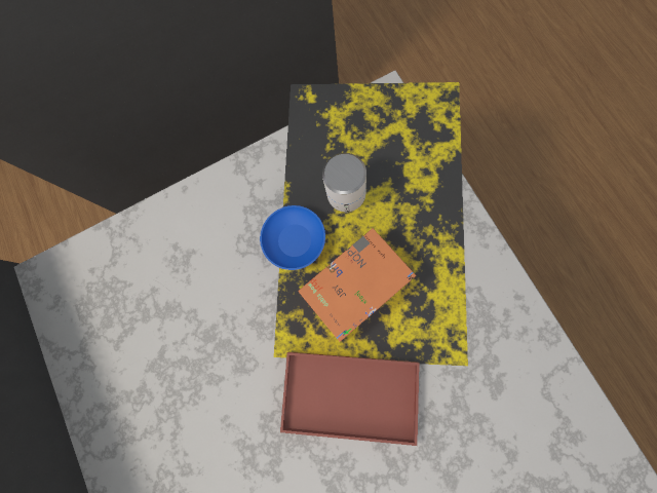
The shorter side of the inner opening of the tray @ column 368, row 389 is 123 millimetres.
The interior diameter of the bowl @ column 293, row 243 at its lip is 115 millimetres.
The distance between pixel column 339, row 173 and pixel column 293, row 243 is 171 millimetres.
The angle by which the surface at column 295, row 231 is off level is 0 degrees.
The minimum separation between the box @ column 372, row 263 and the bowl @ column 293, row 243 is 28 millimetres.
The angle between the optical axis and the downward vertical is 12 degrees.
